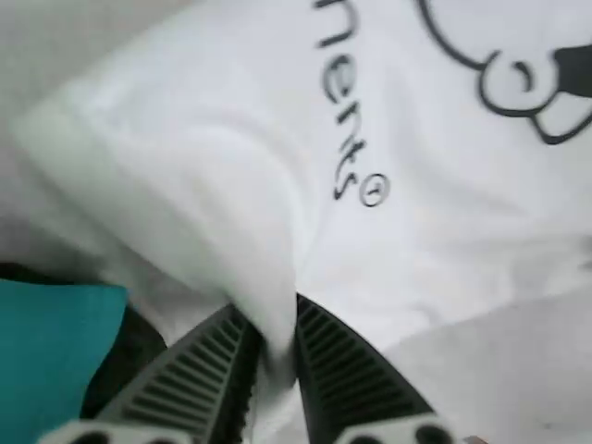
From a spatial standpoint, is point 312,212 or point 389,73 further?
point 312,212

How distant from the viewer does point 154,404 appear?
0.095m

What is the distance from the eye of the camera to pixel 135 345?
0.575ft

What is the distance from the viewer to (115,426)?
0.084 meters

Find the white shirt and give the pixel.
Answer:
[232, 213]

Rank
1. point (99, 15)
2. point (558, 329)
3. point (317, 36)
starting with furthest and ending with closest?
point (558, 329) > point (317, 36) > point (99, 15)

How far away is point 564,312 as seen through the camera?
196 millimetres

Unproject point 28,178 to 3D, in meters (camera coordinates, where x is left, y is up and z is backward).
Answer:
(0.096, 0.016, -0.149)

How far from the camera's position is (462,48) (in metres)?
0.151

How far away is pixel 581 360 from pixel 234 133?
0.682ft

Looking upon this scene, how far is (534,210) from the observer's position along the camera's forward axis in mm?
184

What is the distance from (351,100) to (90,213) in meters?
0.111

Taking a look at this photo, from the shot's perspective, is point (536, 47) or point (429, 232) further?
point (429, 232)

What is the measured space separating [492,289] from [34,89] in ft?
0.679

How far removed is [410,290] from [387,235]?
1.35 inches

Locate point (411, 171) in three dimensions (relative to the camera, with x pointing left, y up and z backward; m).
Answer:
(-0.047, 0.021, -0.173)

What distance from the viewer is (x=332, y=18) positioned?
142mm

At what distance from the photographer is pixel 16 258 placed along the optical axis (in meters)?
0.167
